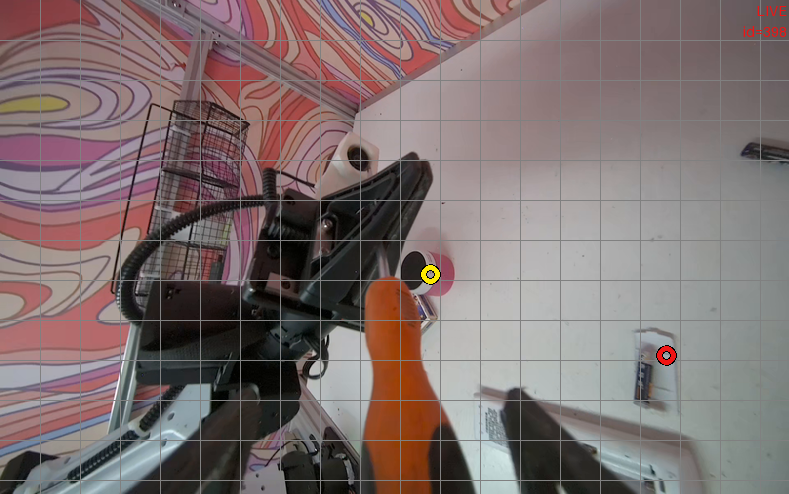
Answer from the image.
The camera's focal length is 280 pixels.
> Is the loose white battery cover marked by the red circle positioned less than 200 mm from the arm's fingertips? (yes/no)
No.
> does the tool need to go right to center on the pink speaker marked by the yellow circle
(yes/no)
Yes.
